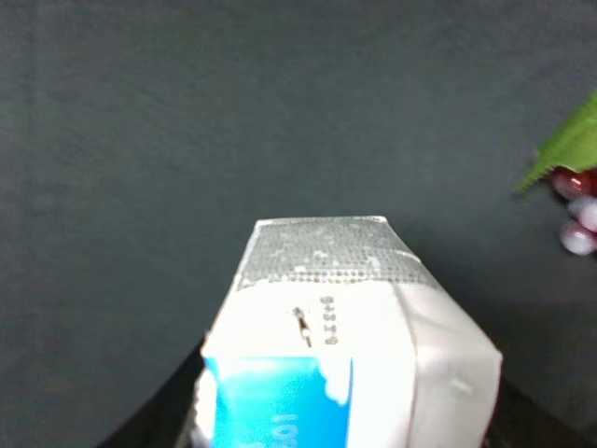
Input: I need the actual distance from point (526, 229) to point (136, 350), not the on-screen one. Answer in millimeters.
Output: It's about 238 millimeters.
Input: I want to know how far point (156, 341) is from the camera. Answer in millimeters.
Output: That's 318 millimeters.
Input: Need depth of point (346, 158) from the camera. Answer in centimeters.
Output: Depth: 32.5 centimeters.
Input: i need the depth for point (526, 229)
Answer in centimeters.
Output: 34.3 centimeters, roughly.
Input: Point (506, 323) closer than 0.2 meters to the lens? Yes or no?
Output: No
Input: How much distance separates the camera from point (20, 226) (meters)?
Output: I'd say 0.303 meters.
